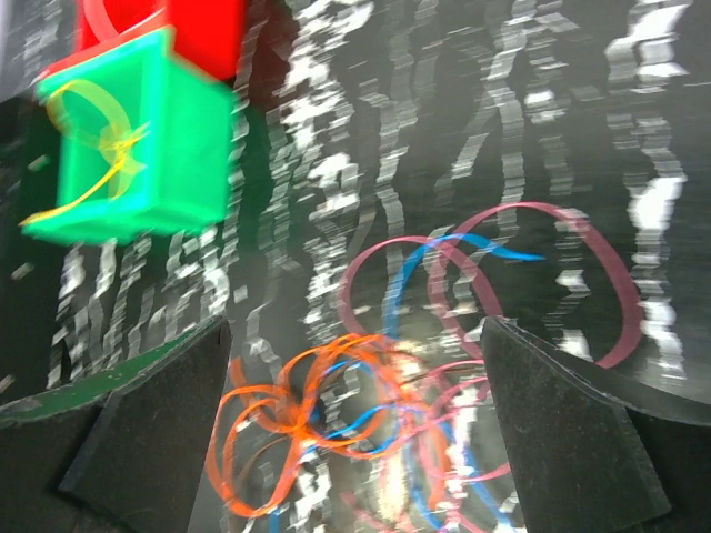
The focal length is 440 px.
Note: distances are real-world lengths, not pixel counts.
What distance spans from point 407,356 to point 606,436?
0.189m

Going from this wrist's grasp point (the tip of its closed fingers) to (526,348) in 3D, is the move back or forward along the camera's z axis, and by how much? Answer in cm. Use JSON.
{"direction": "back", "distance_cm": 3.8}

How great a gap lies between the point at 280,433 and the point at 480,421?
13.7cm

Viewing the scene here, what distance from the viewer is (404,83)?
0.285 meters

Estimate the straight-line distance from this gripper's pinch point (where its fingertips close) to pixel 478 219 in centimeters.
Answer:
13.4

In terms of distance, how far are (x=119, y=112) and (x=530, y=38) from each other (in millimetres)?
320

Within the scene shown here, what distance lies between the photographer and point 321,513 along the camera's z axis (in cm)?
27.5

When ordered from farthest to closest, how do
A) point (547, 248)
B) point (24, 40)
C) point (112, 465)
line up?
point (24, 40) → point (547, 248) → point (112, 465)

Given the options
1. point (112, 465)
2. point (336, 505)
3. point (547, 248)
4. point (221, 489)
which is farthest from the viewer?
point (221, 489)

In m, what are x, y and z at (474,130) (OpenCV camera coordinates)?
(0.069, -0.084, 0.260)

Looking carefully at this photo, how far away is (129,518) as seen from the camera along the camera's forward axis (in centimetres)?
8.4

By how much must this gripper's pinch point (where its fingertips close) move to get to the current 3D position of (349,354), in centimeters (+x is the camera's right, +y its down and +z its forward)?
(-0.5, 3.4, 13.0)

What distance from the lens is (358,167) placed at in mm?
293

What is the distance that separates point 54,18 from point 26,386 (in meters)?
0.420

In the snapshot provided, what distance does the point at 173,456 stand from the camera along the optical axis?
0.340 ft

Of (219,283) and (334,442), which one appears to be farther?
(219,283)

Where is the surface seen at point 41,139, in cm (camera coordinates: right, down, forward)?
(-28.2, -11.7, 38.1)

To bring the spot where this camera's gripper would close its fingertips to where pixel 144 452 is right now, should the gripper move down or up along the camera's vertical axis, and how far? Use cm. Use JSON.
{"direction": "down", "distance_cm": 1.8}

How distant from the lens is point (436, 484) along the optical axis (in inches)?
9.66

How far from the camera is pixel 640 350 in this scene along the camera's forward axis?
8.24 inches

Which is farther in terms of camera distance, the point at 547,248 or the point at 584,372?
the point at 547,248

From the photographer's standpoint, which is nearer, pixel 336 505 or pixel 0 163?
pixel 336 505

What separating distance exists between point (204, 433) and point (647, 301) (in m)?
0.207

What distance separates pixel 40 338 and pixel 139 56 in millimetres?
261

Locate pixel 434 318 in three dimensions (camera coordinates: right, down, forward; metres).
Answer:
(0.044, 0.028, 0.257)

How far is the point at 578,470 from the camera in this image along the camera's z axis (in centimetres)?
8.5

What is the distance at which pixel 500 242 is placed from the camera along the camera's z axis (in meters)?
0.245
